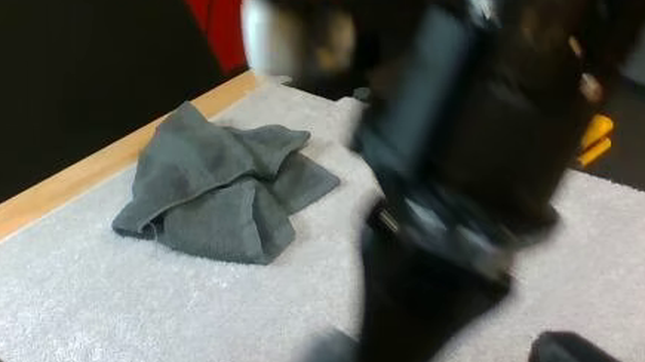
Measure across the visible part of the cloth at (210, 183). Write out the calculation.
Real size ≈ 15.0 cm
Edges: (138, 166), (304, 206)
Apparent size = √((304 − 138)² + (206 − 166)²) = 171 px
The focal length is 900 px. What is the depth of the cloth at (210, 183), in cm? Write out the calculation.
Depth = focal length × real size / apparent size = 900 × 15.0 / 171 = 78.9 cm
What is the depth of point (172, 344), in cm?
62.2
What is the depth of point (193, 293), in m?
0.667
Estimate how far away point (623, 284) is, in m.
0.628
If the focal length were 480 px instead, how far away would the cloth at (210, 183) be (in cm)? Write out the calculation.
Depth = focal length × real size / apparent size = 480 × 15.0 / 171 = 42.1 cm
